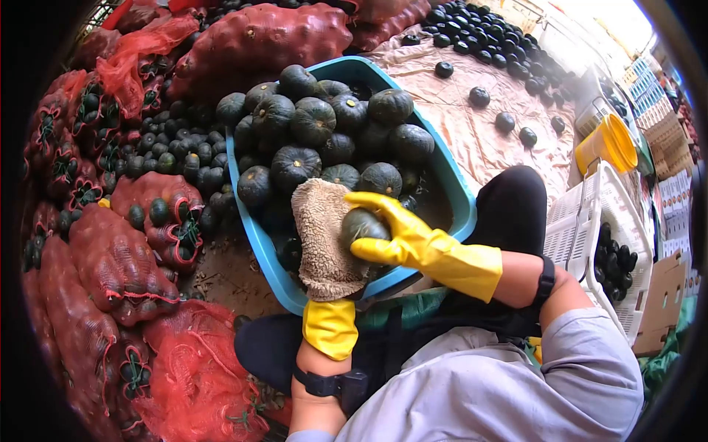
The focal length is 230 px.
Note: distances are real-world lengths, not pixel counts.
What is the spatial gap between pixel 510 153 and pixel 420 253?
79.4 cm

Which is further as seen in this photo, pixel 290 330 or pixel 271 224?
pixel 271 224

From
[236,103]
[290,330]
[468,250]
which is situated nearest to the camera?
[468,250]

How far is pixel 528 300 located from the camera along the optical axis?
24.0cm

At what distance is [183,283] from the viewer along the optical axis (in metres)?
0.67

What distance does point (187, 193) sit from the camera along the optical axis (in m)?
0.64

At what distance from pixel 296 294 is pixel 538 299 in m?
0.42

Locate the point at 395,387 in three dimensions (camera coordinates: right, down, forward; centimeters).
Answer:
(3.9, 19.7, 20.5)

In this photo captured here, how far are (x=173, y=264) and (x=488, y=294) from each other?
89.5 cm

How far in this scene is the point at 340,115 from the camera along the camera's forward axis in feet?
1.43

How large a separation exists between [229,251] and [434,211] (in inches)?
27.71

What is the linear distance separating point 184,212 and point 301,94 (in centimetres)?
56.1

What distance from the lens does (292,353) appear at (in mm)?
293

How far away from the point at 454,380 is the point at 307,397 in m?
0.22

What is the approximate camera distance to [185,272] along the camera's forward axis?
647mm

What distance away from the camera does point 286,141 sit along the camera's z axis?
1.618ft

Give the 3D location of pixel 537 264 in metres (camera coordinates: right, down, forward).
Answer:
(0.248, 0.067, 0.245)

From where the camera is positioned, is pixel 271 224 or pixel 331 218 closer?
pixel 331 218

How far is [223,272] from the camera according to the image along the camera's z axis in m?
0.71

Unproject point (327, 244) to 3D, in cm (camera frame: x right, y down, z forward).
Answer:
(-4.8, 3.8, 31.5)

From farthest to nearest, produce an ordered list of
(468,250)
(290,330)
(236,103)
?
(236,103)
(290,330)
(468,250)

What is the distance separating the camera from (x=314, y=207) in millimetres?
331

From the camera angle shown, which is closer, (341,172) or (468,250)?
(468,250)
